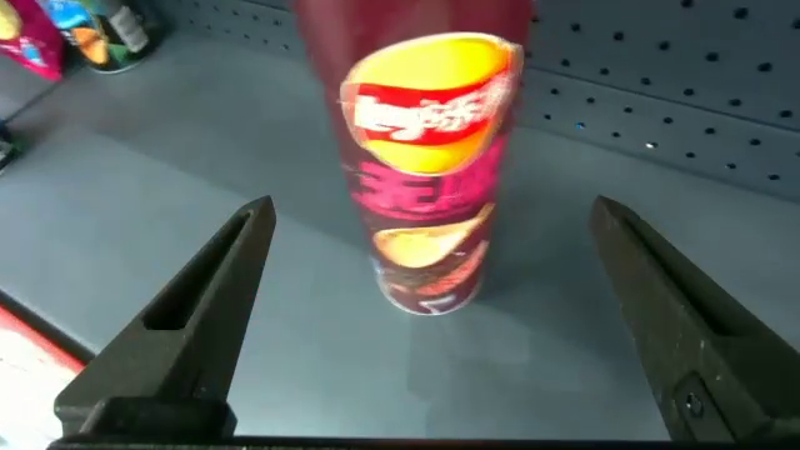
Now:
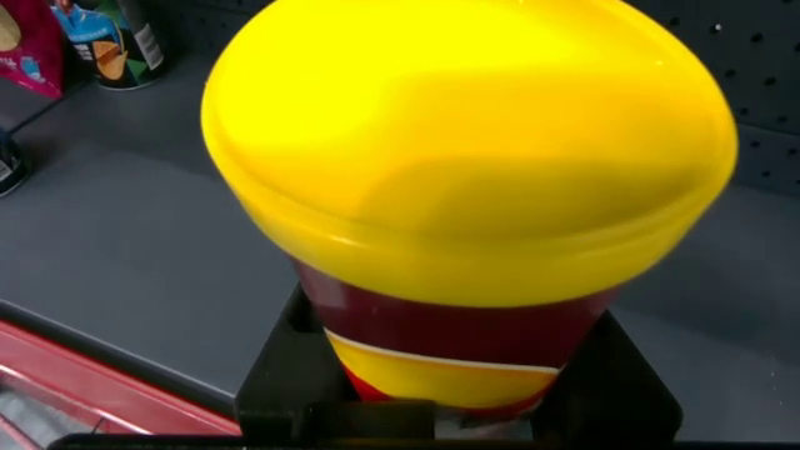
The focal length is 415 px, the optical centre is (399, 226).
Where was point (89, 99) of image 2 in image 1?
[83, 81]
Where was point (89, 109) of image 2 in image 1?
[80, 91]
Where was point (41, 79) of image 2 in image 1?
[42, 63]
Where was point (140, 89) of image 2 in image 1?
[127, 71]
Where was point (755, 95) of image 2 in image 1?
[745, 83]
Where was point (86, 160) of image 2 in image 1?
[68, 143]
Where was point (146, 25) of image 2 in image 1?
[124, 8]
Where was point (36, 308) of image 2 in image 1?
[1, 280]
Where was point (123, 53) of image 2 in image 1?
[103, 38]
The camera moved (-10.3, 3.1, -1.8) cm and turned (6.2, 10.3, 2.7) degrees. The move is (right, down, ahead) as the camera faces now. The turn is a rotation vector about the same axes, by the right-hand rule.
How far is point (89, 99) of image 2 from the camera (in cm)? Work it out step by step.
Match in image 1: (83, 81)
Lens distortion: small
With the camera's turn undone = (83, 81) rotated by (-6.2, -10.3, -2.7) degrees = (-48, 128)
Parallax in x = -48 - 89 = -137 px
Pixels from centre = -48 - 399 = -447 px
Depth = (focal length * move right - pixels from centre * move ahead) / parallax = (415 * (-10.3) - (-447) * (-1.8)) / (-137) = (-4274.5 - 804.6) / (-137) = -5079.1 / (-137) = 37.1 cm
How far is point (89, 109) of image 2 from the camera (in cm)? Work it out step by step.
Match in image 1: (80, 91)
Lens distortion: small
With the camera's turn undone = (80, 91) rotated by (-6.2, -10.3, -2.7) degrees = (-53, 139)
Parallax in x = -53 - 89 = -142 px
Pixels from centre = -53 - 399 = -452 px
Depth = (focal length * move right - pixels from centre * move ahead) / parallax = (415 * (-10.3) - (-452) * (-1.8)) / (-142) = (-4274.5 - 813.6) / (-142) = -5088.1 / (-142) = 35.8 cm
